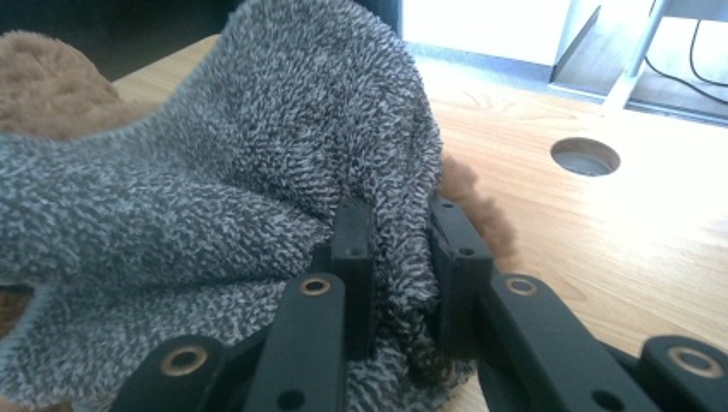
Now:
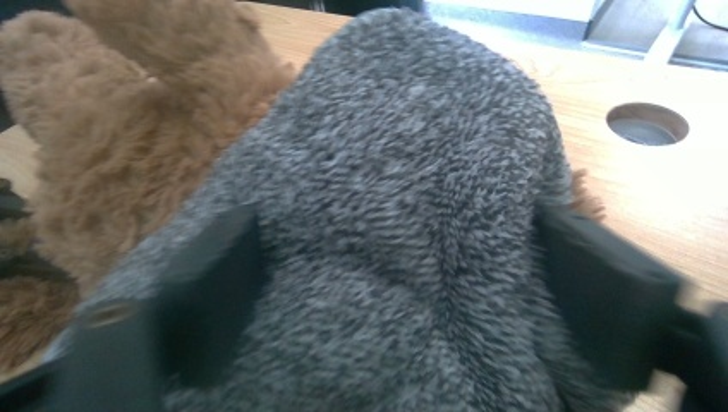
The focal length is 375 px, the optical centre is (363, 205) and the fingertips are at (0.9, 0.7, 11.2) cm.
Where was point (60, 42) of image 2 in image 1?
[43, 61]
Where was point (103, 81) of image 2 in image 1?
[81, 100]
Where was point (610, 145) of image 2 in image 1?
[553, 174]
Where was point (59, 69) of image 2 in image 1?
[39, 86]
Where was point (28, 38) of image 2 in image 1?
[11, 56]
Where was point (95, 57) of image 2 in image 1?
[75, 77]
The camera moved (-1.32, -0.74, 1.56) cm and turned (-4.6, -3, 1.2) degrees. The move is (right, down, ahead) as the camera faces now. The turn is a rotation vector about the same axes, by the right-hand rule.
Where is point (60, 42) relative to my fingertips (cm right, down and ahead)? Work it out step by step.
In image 1: (43, 61)
Lens distortion: small
With the camera's turn undone = (43, 61) rotated by (4.6, 3, -1.2) degrees = (63, 39)
Parallax in x = 63 - 60 = 3 px, too small to triangulate
Depth by eye ≈ 19.9 cm
Right of the camera ≈ -16.2 cm
Down from the camera ≈ -8.8 cm
From the fingertips = (right, down, depth) - fingertips = (-16.2, -8.8, 19.9) - (0.9, 0.7, 11.2) = (-17.1, -9.5, 8.7) cm
If I closed now, would that point be between the fingertips? no
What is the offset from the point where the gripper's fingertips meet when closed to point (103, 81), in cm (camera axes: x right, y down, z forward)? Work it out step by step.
In image 1: (81, 100)
Lens distortion: small
With the camera's turn undone = (81, 100) rotated by (4.6, 3, -1.2) degrees = (102, 77)
Parallax in y = 77 - 81 = -4 px, too small to triangulate
Depth by eye ≈ 18.0 cm
Right of the camera = (x - centre x) × depth / focal length = (103 - 363) × 18.0 / 375 = -12.5 cm
Down from the camera = (y - centre y) × depth / focal length = (81 - 205) × 18.0 / 375 = -6.0 cm
From the fingertips = (right, down, depth) - fingertips = (-12.5, -6.0, 18.0) - (0.9, 0.7, 11.2) = (-13.4, -6.7, 6.8) cm
If I closed now, would that point be between the fingertips? no
